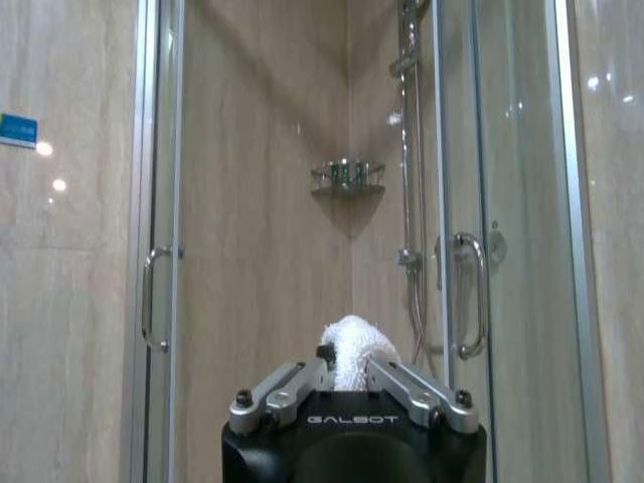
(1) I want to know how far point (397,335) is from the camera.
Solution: 1.203 meters
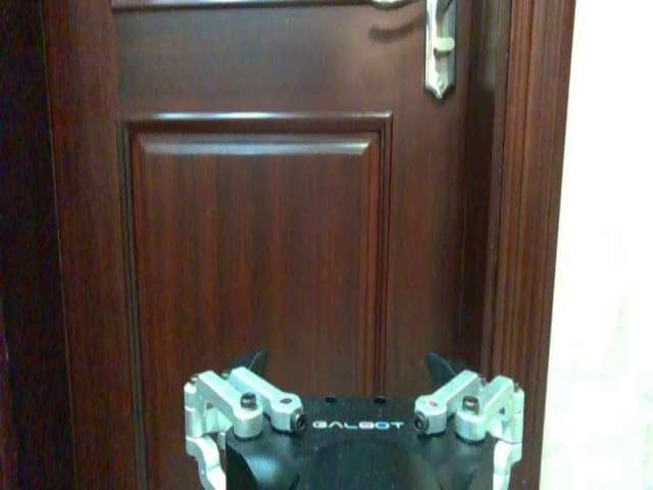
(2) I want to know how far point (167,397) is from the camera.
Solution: 0.582 meters
